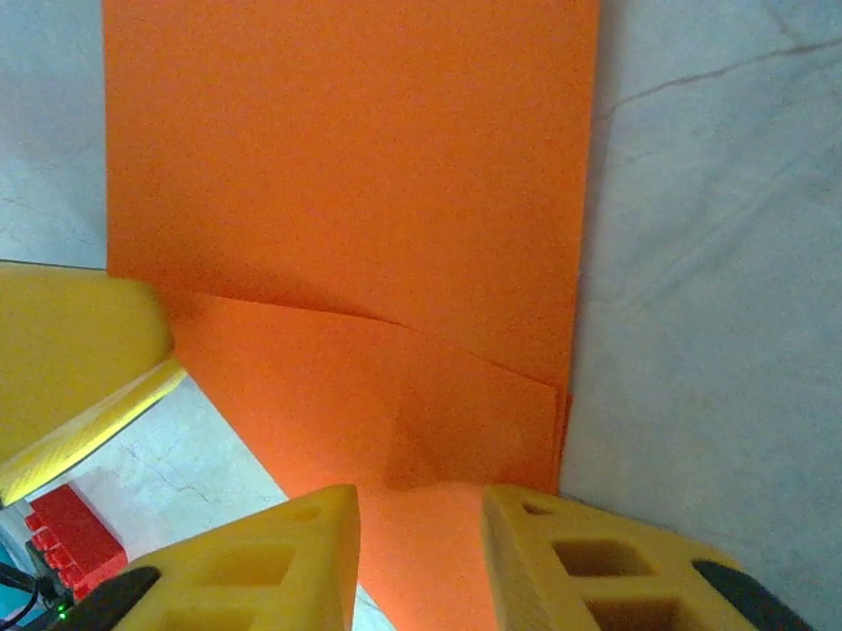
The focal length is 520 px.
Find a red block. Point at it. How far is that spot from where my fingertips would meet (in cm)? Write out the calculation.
Where the fingertips would meet: pixel (423, 512), depth ≈ 9.3 cm
Red block: pixel (80, 548), depth ≈ 26.4 cm
Forward = object depth − fingertip depth = 26.4 − 9.3 = 17.1 cm
Right of the fingertips ≈ -17.4 cm
Down from the fingertips ≈ 8.4 cm
Distance = √(forward² + right² + down²) = √(17.1² + (-17.4)² + 8.4²) = 25.8 cm
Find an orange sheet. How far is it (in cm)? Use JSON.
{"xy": [370, 404], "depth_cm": 9.6}
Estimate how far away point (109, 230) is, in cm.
12.9
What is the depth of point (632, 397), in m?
0.069
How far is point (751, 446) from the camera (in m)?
0.062
